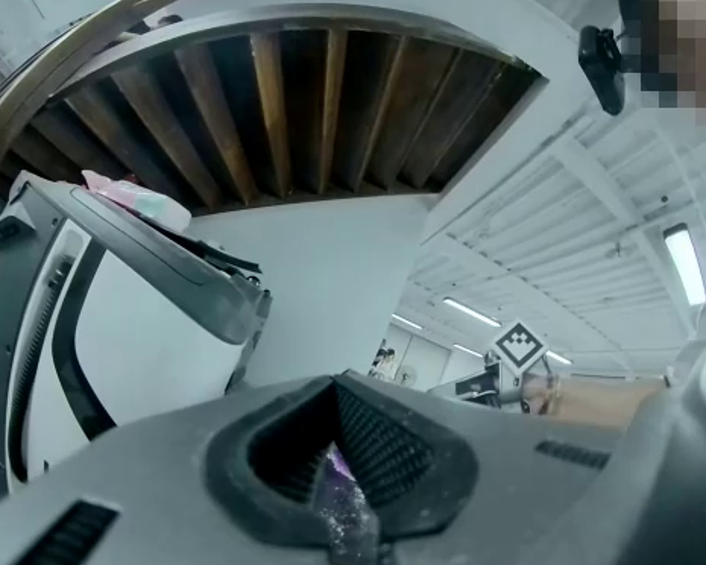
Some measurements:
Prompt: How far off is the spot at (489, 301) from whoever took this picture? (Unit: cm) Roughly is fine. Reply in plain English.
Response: The spot at (489, 301) sits about 363 cm away.

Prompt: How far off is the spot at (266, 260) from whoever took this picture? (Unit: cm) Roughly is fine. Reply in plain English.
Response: The spot at (266, 260) sits about 157 cm away.

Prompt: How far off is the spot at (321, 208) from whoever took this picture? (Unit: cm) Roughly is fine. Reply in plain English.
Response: The spot at (321, 208) sits about 169 cm away.

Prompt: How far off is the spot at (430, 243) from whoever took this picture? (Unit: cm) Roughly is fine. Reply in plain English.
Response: The spot at (430, 243) sits about 262 cm away.

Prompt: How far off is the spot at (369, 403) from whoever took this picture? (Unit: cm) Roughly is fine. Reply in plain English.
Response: The spot at (369, 403) sits about 8 cm away.

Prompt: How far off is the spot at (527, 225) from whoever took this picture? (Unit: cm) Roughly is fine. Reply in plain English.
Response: The spot at (527, 225) sits about 188 cm away.

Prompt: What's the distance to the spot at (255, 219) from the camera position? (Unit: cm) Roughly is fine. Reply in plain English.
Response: 159 cm from the camera.

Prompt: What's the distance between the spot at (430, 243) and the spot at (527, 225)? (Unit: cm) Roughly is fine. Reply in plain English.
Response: That's roughly 106 cm.

